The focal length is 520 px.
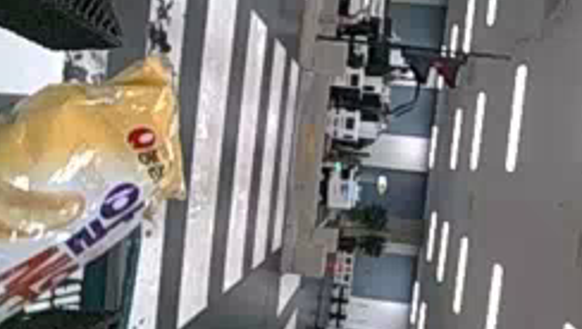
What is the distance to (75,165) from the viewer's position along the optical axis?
274 millimetres

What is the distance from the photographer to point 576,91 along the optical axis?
4361mm

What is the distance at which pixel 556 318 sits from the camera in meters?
4.092

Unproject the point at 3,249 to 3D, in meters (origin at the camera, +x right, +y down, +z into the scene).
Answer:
(-0.147, 0.044, 0.267)

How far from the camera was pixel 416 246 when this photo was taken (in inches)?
558.20

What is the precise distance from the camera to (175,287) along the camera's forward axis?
3062 millimetres

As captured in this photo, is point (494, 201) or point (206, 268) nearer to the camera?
point (206, 268)

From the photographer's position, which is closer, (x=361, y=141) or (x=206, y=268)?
(x=206, y=268)

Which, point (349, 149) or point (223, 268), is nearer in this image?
point (223, 268)

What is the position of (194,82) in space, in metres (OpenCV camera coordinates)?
(-0.554, -0.473, 3.013)

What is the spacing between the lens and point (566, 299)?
3967 millimetres

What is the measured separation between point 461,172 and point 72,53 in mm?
8564

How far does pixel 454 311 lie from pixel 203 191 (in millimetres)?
6325

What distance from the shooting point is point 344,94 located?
9.173m

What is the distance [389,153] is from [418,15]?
3844mm

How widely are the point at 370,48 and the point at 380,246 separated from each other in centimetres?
603.9

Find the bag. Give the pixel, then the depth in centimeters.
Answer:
(15, 203), 26.1 centimeters

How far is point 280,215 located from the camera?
6.236 meters
